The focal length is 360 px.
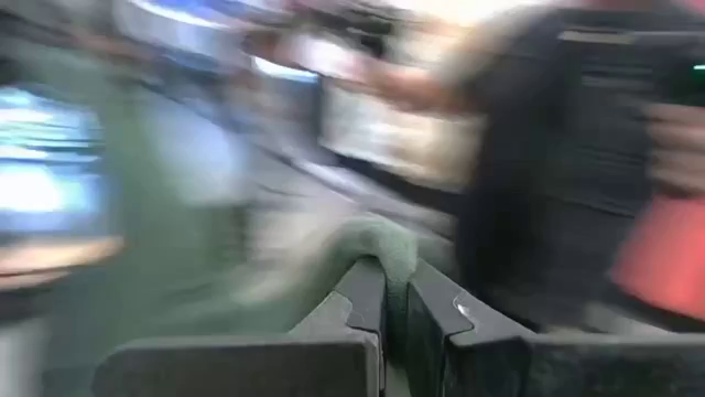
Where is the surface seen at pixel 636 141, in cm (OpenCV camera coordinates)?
(46.2, -10.0, 58.1)

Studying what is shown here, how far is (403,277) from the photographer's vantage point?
85 mm

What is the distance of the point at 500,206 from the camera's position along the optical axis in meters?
0.676

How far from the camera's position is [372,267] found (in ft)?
0.290

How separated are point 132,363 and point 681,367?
0.055 m

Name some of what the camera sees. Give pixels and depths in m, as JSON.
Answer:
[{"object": "person", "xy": [572, 143], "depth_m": 0.608}]

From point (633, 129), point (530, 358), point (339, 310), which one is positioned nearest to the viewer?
point (530, 358)

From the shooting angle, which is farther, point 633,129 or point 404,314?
point 633,129

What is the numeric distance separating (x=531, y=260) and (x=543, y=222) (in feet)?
0.259

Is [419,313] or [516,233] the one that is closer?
[419,313]

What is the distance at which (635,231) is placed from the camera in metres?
0.612

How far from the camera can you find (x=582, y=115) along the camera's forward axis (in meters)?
0.596

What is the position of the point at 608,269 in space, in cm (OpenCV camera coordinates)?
(45.9, 12.2, 64.0)

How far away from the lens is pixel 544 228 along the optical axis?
25.47 inches

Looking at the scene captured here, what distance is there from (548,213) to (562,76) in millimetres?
236

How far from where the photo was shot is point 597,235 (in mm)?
625

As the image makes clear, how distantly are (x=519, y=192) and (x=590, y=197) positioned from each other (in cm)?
11.5

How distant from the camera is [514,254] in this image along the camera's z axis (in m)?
0.681
